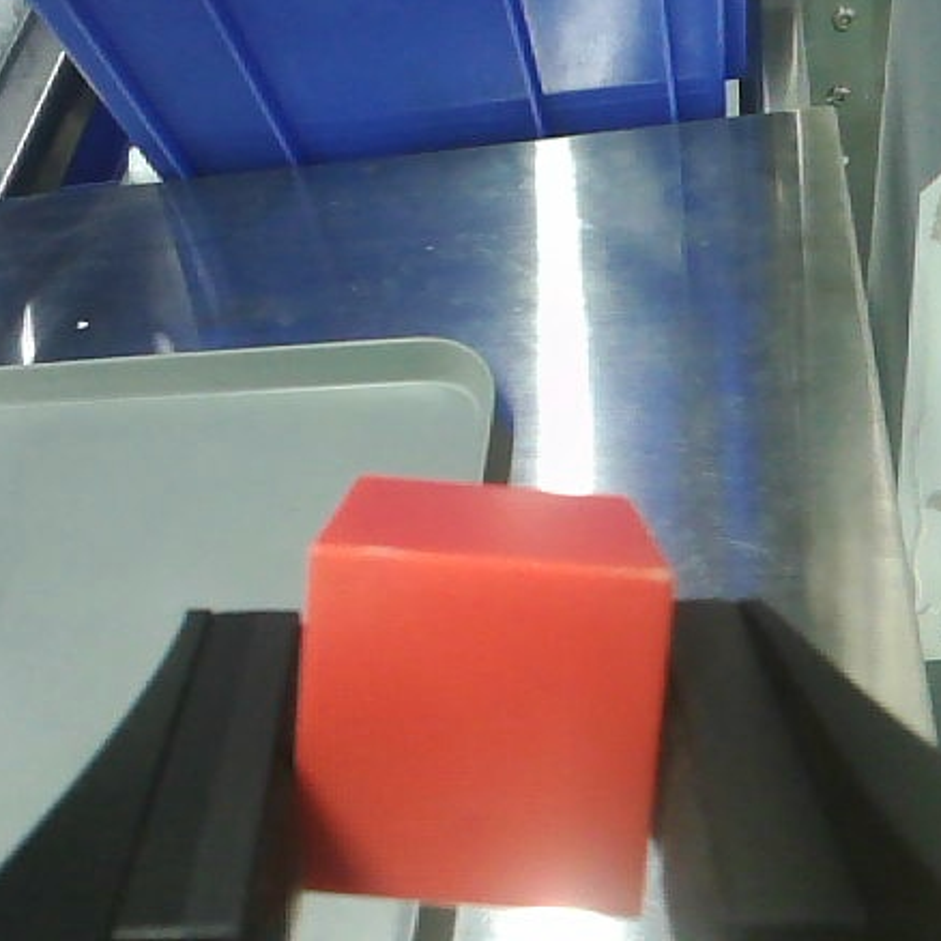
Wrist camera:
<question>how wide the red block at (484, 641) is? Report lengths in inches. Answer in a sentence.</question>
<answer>Side to side, the width of the red block at (484, 641) is about 1.3 in.</answer>
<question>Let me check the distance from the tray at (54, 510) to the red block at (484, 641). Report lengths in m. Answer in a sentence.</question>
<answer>The distance separating the tray at (54, 510) and the red block at (484, 641) is roughly 0.361 m.</answer>
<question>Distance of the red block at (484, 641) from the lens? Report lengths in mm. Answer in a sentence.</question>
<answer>The z-distance from the camera to the red block at (484, 641) is 97 mm.</answer>
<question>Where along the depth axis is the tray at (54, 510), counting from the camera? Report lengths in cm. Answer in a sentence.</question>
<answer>The range from the camera to the tray at (54, 510) is 41.8 cm.</answer>
